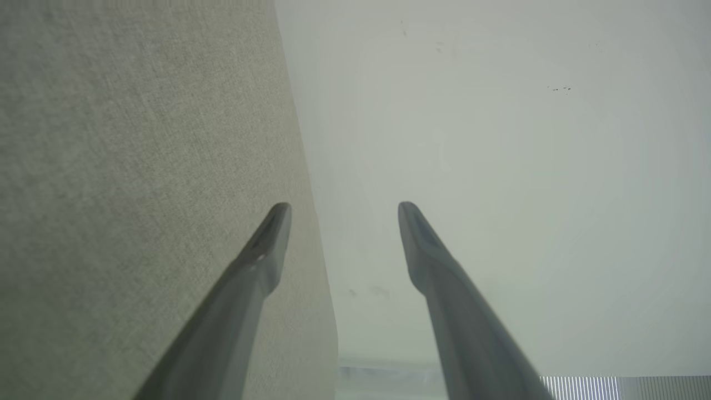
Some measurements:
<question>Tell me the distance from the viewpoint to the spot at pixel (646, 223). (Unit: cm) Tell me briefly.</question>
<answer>The spot at pixel (646, 223) appears at a camera distance of 68.3 cm.</answer>
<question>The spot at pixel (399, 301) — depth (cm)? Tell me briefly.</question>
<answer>The distance from the camera to the spot at pixel (399, 301) is 94.7 cm.</answer>
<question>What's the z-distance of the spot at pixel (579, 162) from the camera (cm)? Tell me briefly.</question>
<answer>The distance between the lens and the spot at pixel (579, 162) is 62.1 cm.</answer>
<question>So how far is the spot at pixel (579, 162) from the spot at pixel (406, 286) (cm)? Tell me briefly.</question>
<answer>Between the spot at pixel (579, 162) and the spot at pixel (406, 286), the distance is 59.7 cm.</answer>
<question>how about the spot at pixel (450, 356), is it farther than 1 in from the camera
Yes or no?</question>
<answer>Yes.</answer>
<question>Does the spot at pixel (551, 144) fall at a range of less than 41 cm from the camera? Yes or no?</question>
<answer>No.</answer>
